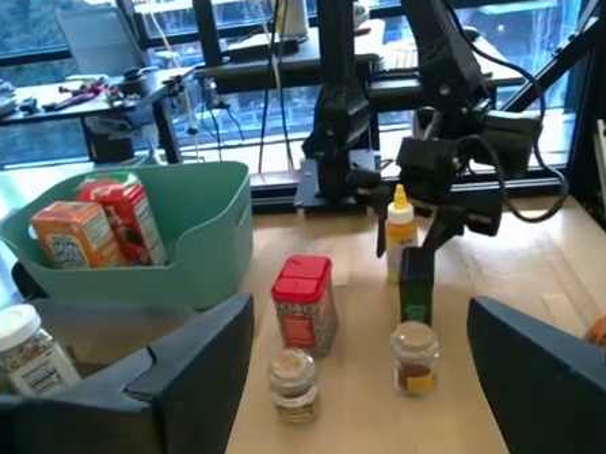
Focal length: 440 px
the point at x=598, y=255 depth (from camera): 19.9 inches.
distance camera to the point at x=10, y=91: 86.2 inches.
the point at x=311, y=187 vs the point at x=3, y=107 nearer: The point at x=311, y=187.
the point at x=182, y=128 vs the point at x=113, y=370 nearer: The point at x=113, y=370.
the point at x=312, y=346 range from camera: 16.5 inches.
